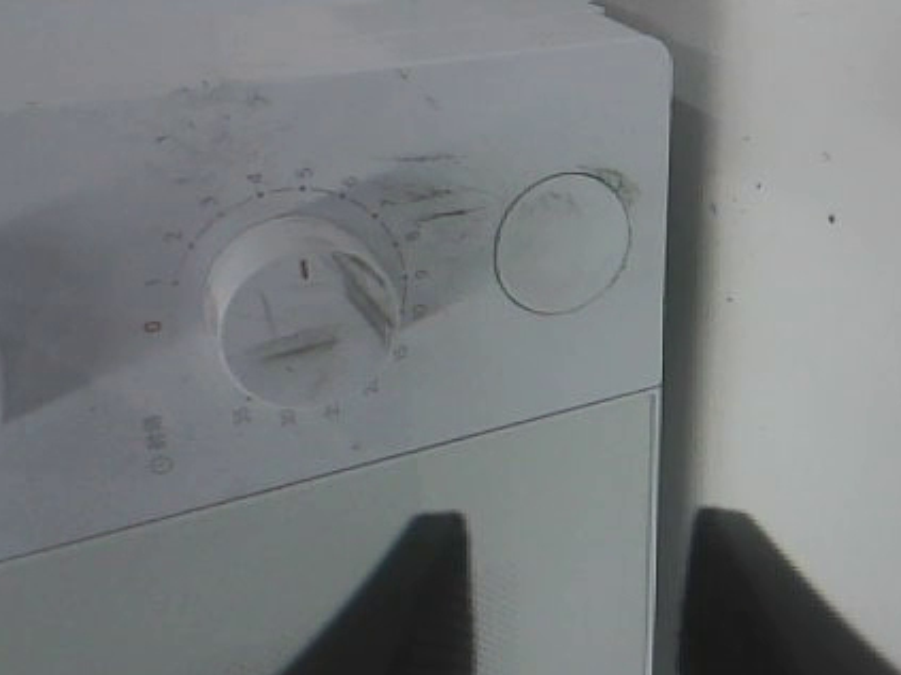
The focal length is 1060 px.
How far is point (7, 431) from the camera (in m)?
0.21
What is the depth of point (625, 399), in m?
0.28
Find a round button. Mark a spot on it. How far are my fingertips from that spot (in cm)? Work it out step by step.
Where the fingertips would meet: at (572, 590), depth ≈ 12.0 cm
Round button: at (563, 239), depth ≈ 25.0 cm
Forward = object depth − fingertip depth = 25.0 − 12.0 = 13.0 cm
Right of the fingertips ≈ -0.2 cm
Down from the fingertips ≈ -4.9 cm
Distance = √(forward² + right² + down²) = √(13.0² + (-0.2)² + (-4.9)²) = 13.9 cm
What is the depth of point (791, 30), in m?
0.23
